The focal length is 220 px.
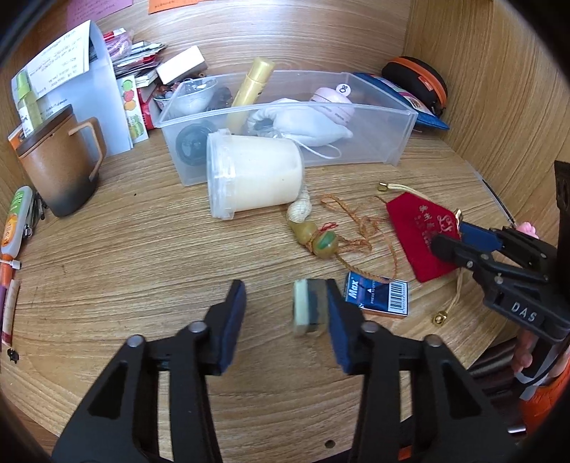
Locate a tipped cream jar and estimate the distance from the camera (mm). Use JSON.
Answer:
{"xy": [255, 176], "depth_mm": 139}

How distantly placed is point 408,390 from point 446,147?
405 millimetres

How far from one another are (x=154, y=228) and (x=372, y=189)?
210mm

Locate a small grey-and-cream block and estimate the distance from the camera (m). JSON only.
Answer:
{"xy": [309, 306], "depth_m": 0.099}

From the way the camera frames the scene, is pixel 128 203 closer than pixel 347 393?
No

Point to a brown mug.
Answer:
[59,160]

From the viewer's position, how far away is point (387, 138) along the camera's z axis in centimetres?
20.7

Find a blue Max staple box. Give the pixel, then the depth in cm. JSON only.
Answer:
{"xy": [376, 294], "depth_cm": 13.1}

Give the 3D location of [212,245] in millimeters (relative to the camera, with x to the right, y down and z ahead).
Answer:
(-55, 11, 158)

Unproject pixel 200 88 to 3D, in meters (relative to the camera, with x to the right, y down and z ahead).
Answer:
(-0.119, -0.199, 0.242)

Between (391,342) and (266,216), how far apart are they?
5.39 inches

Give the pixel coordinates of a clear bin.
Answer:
(356, 107)

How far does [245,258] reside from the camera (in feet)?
0.501

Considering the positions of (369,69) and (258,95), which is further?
(369,69)

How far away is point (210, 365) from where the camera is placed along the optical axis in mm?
61

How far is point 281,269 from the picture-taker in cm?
14.9

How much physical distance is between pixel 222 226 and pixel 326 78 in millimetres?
274

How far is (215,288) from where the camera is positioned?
13.7cm

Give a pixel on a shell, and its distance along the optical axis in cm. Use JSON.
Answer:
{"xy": [301, 208], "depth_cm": 16.8}

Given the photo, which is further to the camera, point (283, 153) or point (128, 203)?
point (128, 203)

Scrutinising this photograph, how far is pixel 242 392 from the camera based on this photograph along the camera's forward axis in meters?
0.097

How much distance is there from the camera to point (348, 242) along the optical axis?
164 millimetres

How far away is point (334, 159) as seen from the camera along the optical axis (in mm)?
222
